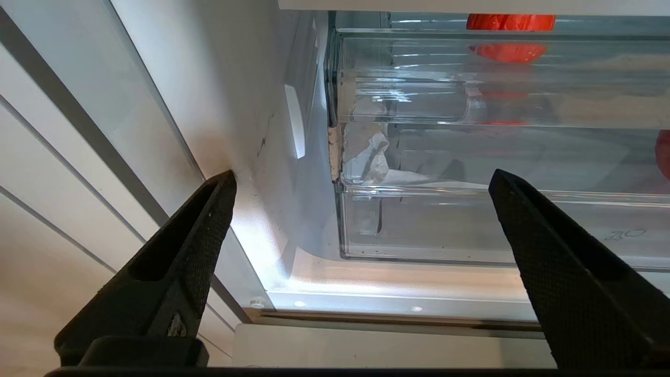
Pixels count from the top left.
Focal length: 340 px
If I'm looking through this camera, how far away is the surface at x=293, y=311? approx. 0.25 m
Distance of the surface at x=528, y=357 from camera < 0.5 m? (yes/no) yes
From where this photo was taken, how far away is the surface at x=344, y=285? approx. 0.22 m
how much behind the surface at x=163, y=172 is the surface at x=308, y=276 approx. 0.09 m
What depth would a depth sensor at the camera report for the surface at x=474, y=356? approx. 0.24 m
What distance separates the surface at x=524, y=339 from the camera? approx. 0.24 m
